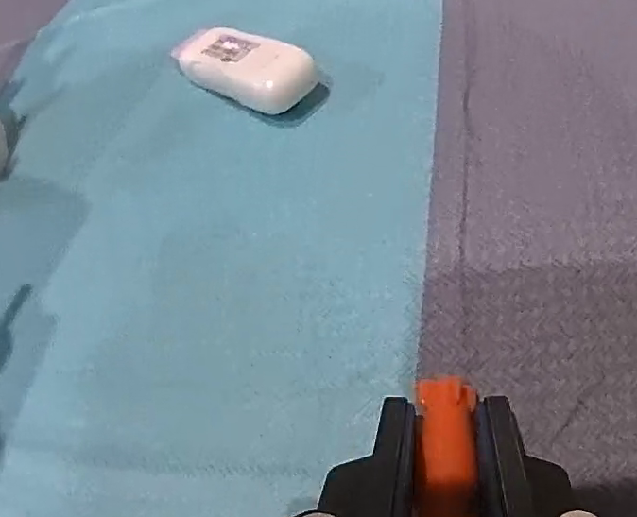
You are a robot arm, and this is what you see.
Looking through the camera, pixel (579,481) is about 4 inches away.
Depth comparison of pixel (629,185) and pixel (624,39): the farther is pixel (624,39).
The distance between the lens and pixel (173,74) is 10 inches.
The actual distance between pixel (315,359) and pixel (629,185) is close to 4 inches.
